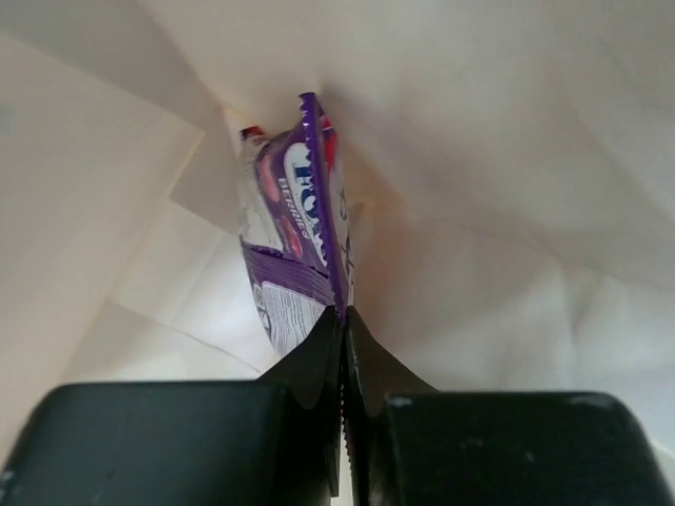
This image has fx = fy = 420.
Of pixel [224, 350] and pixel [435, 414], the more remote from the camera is pixel [224, 350].
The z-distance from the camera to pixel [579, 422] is 3.2 cm.
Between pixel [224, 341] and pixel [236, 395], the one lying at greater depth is pixel [224, 341].
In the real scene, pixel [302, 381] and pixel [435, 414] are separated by 5.4 cm, point to point.
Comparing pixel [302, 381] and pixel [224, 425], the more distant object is pixel [302, 381].
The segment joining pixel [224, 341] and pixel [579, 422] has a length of 28.6 cm.
